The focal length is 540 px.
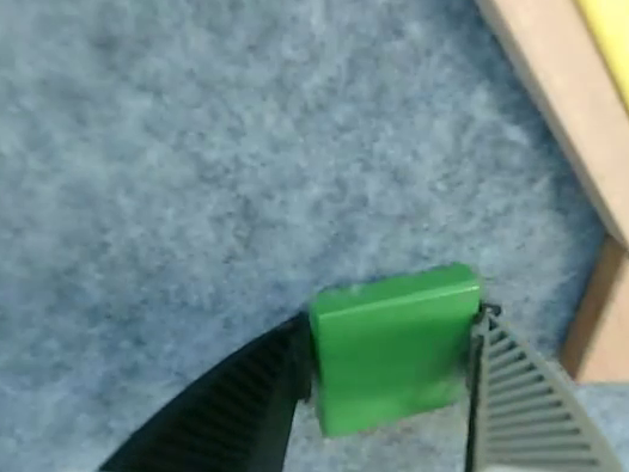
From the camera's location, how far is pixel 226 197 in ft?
0.321

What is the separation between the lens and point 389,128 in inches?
3.68

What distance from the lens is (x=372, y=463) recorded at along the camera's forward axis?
138 millimetres

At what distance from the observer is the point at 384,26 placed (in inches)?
3.35

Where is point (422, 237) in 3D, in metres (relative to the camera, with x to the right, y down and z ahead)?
(0.021, 0.000, 0.105)

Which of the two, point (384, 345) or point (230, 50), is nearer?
point (230, 50)

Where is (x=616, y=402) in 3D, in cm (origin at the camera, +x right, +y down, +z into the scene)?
(7.8, 4.3, 13.6)

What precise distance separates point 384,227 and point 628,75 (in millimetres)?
47

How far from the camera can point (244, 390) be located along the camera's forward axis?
9.9cm

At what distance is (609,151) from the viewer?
87mm

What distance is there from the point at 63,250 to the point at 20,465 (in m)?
0.062

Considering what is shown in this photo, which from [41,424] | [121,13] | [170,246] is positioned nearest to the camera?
[121,13]

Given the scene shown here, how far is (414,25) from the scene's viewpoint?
3.36 inches

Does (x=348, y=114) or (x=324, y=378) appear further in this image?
(x=324, y=378)

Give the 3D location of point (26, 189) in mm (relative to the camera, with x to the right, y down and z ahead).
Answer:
(-49, -8, 94)

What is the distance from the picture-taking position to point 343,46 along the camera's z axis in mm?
86

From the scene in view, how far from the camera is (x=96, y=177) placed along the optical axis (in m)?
0.094

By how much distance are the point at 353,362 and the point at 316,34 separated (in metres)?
0.065

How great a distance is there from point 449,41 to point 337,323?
0.055 m

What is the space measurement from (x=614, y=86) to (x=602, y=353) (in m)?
0.062

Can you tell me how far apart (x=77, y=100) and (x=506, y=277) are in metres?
0.087

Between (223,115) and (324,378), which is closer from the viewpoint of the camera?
(223,115)

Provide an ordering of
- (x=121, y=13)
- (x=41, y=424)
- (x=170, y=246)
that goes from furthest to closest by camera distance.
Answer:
1. (x=41, y=424)
2. (x=170, y=246)
3. (x=121, y=13)
